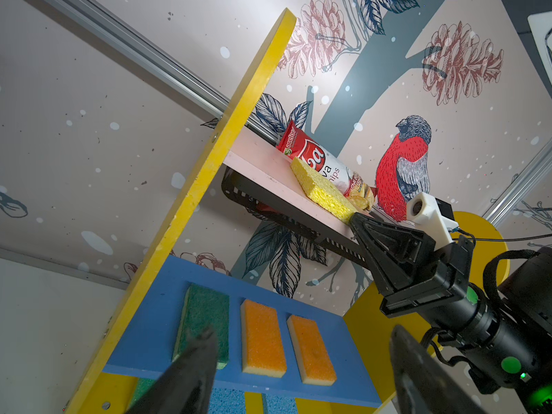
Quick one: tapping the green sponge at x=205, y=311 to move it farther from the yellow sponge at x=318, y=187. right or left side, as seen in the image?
right

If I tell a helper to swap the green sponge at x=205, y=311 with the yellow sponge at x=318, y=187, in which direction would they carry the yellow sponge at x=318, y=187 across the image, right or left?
left

